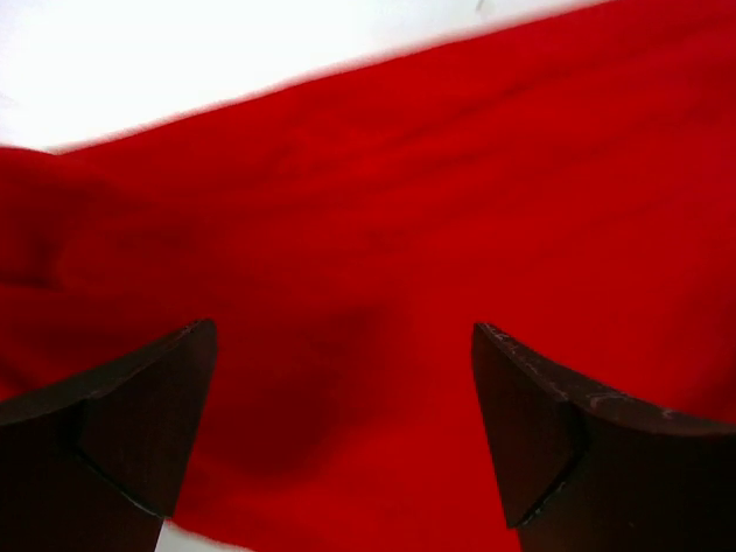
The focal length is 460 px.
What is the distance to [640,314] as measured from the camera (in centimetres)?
28.4

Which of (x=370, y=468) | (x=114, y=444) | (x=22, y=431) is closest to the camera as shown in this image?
(x=22, y=431)

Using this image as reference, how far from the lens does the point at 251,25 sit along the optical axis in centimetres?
16.6

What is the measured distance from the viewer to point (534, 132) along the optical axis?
0.736 feet

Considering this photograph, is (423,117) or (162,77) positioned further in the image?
(423,117)

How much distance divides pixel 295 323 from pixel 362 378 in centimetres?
4.4

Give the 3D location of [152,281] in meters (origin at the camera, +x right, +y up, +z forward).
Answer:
(-0.081, -0.002, 0.170)

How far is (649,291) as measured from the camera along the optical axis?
282 mm

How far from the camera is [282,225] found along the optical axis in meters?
0.18

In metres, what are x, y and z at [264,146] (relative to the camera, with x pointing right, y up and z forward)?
(-0.040, 0.050, 0.176)

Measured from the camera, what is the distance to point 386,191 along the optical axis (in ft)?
0.66

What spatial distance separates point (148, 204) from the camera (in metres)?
0.16

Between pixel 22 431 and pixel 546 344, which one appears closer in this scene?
pixel 22 431

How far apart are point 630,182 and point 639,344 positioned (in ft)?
0.34

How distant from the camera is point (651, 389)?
0.992ft

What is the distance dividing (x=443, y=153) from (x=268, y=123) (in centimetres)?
7.9

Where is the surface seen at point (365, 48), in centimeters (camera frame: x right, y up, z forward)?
(-0.1, 9.2, 18.5)

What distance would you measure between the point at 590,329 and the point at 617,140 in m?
0.11

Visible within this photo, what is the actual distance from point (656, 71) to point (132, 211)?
0.891 feet

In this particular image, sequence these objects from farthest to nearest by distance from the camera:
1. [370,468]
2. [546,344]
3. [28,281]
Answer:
[546,344]
[370,468]
[28,281]

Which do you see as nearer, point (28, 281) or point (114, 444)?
point (114, 444)

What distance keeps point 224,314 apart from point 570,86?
7.77 inches

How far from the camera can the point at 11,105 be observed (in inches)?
5.61
